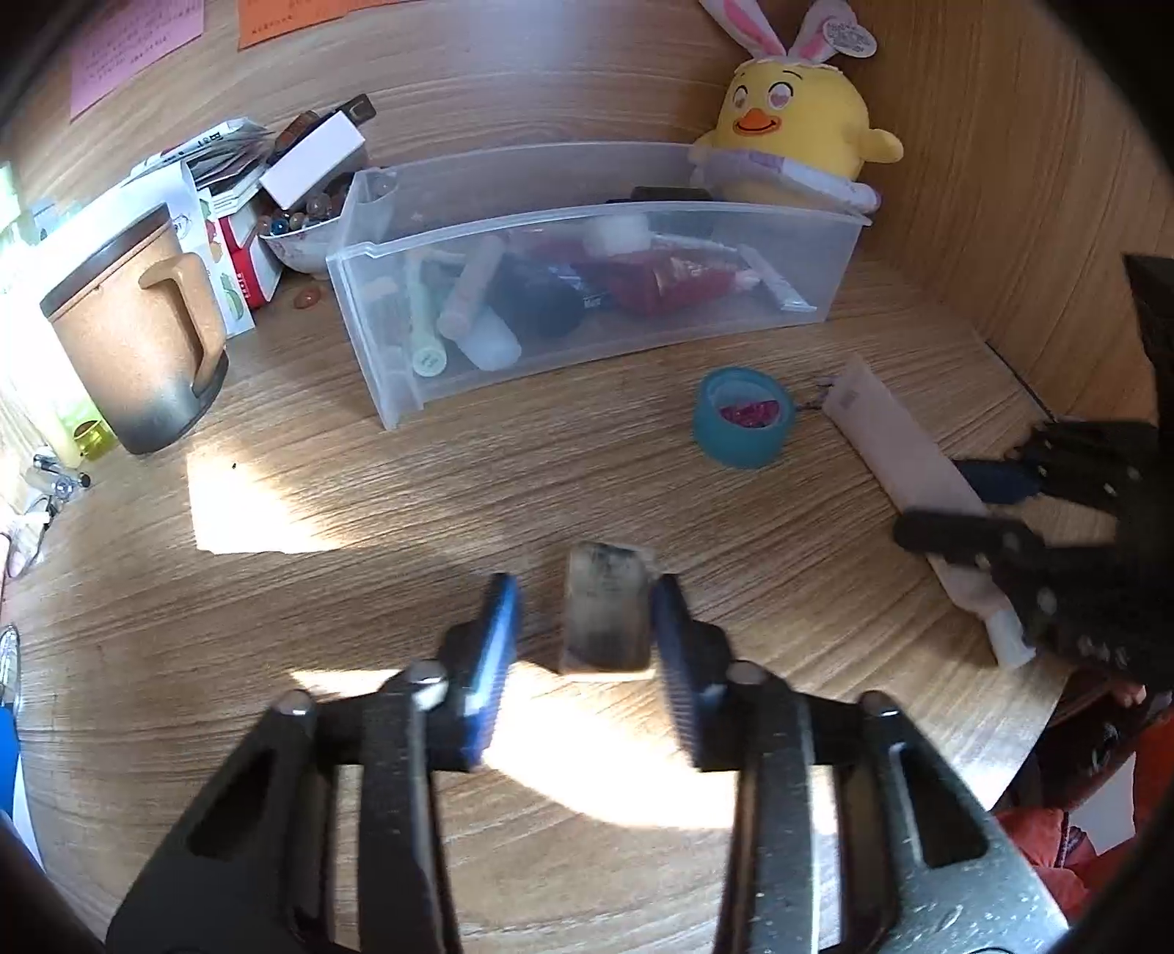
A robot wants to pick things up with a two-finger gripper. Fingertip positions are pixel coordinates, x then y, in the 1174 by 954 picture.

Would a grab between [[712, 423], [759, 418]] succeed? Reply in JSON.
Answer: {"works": false, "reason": "too_narrow"}

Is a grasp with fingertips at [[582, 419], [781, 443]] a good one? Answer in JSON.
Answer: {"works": false, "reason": "blocked"}

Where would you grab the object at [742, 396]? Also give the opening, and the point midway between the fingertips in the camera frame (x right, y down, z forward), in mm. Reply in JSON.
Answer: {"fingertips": [[640, 415], [825, 437]], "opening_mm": 79, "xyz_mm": [59, -20, 170]}

